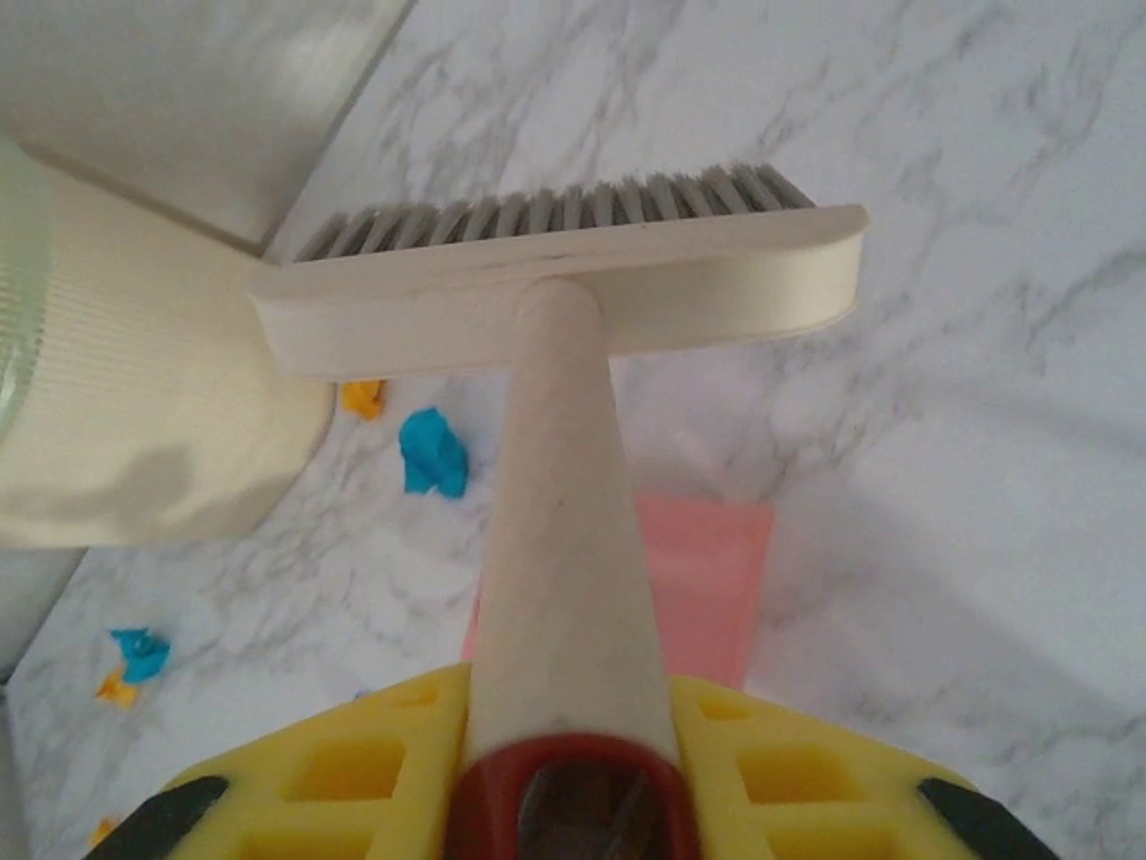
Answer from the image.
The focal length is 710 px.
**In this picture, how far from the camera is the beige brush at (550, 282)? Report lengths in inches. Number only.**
6

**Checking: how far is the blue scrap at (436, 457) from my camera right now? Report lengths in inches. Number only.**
17

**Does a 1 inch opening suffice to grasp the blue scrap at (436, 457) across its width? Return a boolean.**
False

